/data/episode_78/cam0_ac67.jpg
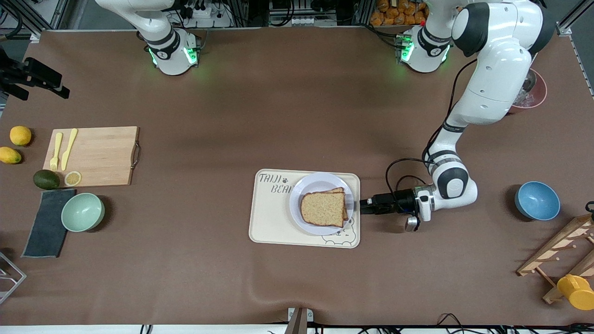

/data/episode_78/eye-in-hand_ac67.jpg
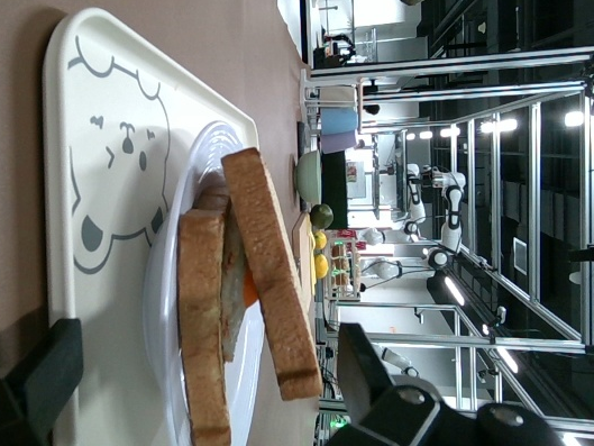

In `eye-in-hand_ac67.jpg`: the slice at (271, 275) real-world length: 11.8 cm
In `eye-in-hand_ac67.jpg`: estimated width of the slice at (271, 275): 2.0 cm
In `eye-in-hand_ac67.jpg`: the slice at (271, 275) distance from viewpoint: 20.2 cm
